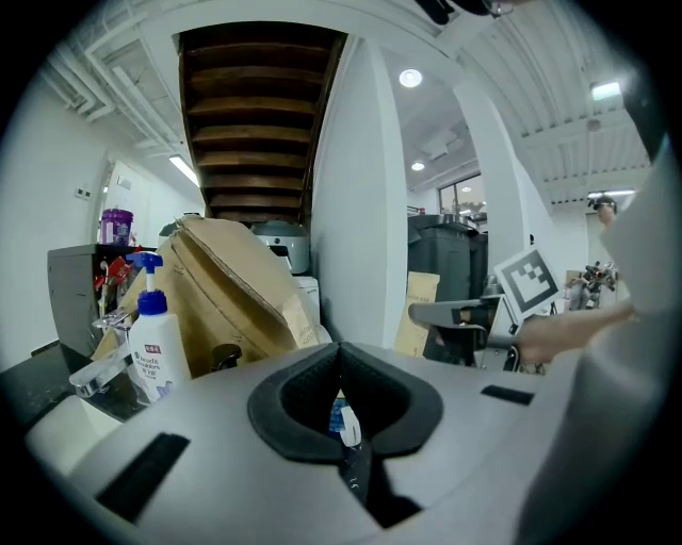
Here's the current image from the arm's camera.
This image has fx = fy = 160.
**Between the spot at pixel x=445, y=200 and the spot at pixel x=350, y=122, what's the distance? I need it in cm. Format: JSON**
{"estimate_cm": 576.5}

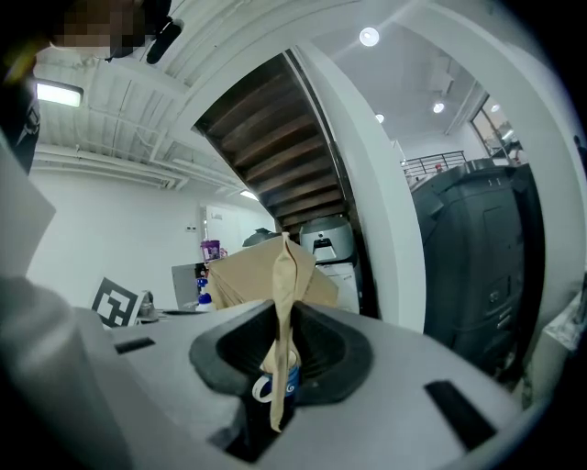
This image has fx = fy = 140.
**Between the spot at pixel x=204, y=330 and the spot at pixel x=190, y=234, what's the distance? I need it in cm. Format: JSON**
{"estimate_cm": 281.3}

